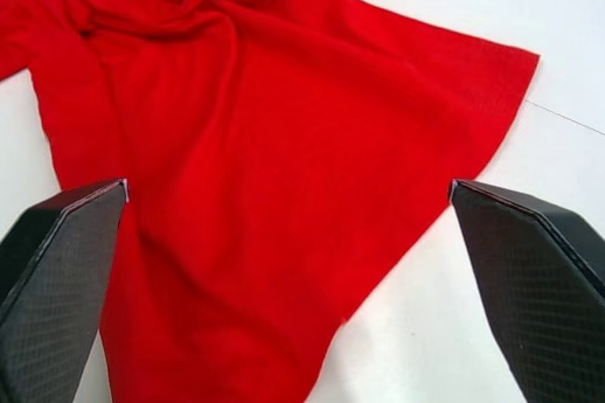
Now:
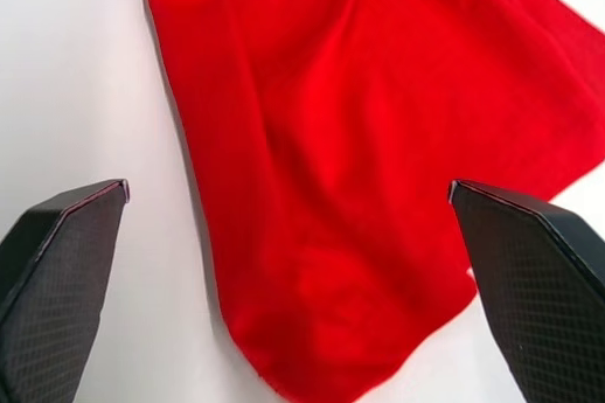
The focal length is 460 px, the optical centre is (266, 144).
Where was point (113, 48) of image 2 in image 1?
hidden
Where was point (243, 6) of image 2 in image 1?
[130, 138]
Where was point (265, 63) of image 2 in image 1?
[148, 181]
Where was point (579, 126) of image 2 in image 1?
[455, 136]
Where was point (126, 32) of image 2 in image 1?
[34, 193]
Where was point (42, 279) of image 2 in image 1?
on the gripper
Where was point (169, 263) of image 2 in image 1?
hidden
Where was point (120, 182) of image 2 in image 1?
on the gripper
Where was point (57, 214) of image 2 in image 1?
on the gripper
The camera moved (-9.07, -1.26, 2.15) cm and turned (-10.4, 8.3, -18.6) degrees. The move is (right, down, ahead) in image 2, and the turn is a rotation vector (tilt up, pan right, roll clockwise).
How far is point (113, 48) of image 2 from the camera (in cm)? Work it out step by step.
In image 1: hidden, so can't triangulate
Depth ≈ 19.0 cm
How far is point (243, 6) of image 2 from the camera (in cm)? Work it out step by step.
In image 1: (130, 138)
Lens distortion: small
Corrected for the turn = (130, 138) rotated by (10.4, -8.3, 18.6) degrees = (74, -7)
Shift in x = 74 − 243 = -169 px
Pixels from centre = 74 − 266 = -192 px
Depth = (focal length × move right − pixels from centre × move ahead) ÷ shift = (460 × (-9.07) − (-192) × 2.15) ÷ (-169) = (-4172.2 − (-412.8)) ÷ (-169) = -3759.4 ÷ (-169) = 22.2 cm
